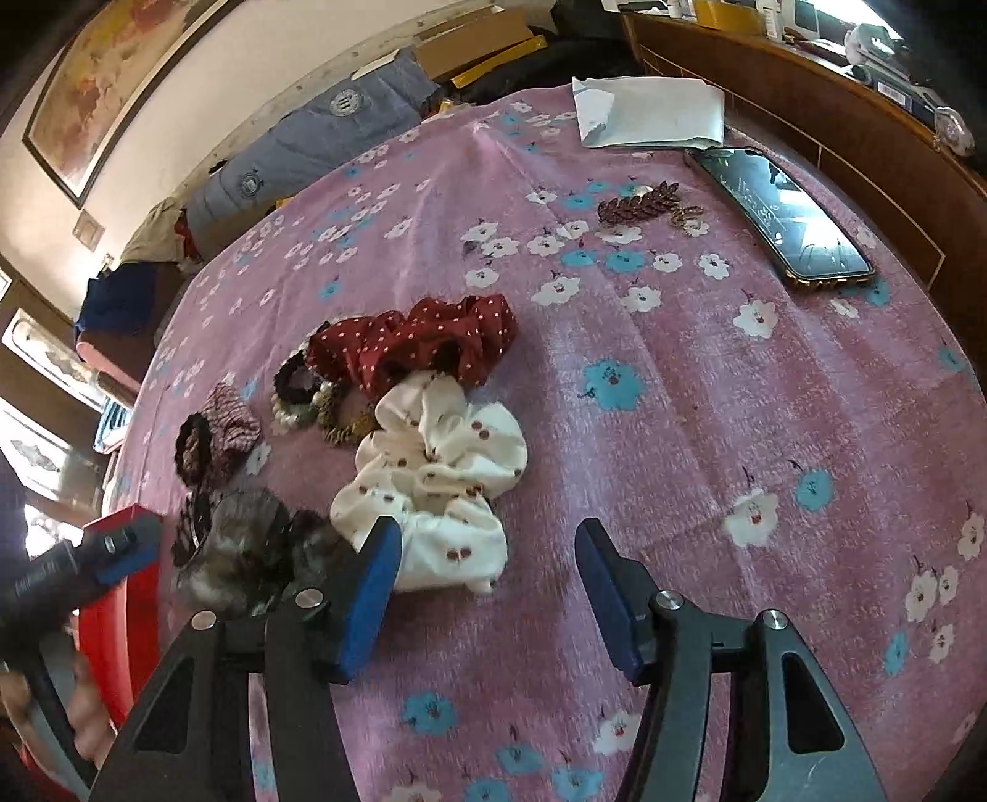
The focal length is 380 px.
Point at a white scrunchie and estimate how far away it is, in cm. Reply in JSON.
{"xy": [443, 455], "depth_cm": 14.2}
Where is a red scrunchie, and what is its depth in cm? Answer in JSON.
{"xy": [464, 338], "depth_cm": 14.2}
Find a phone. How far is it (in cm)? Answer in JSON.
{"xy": [765, 185], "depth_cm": 16.8}
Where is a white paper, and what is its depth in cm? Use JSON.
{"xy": [622, 112], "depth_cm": 25.1}
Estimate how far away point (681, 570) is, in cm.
11.9
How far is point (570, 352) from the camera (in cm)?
17.4
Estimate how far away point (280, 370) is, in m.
0.24
